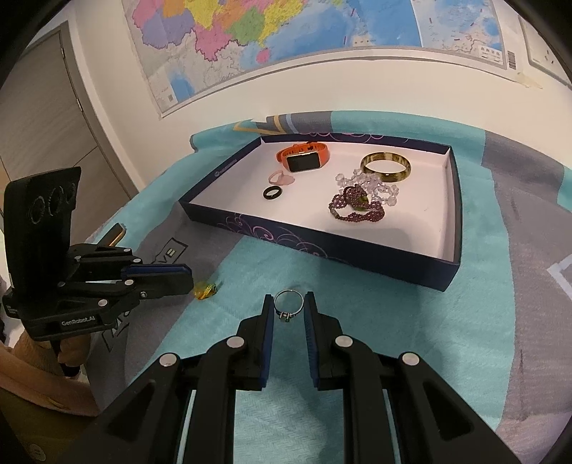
Determine whether the spot at (x=181, y=418) or the spot at (x=237, y=160) is closer to the camera. Answer in JSON.
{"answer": "spot at (x=181, y=418)"}

Please compute the straight-line distance between the spot at (x=301, y=289) and the spot at (x=166, y=120). In centimeters, please. Answer in JSON.
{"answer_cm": 76.5}

Where along the depth axis is the spot at (x=376, y=236), counting from the camera in centimeters? Answer in JSON.
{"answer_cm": 17.1}

camera to the spot at (x=166, y=120) distance pls
In centimeters, please. Answer in JSON.
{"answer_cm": 58.0}

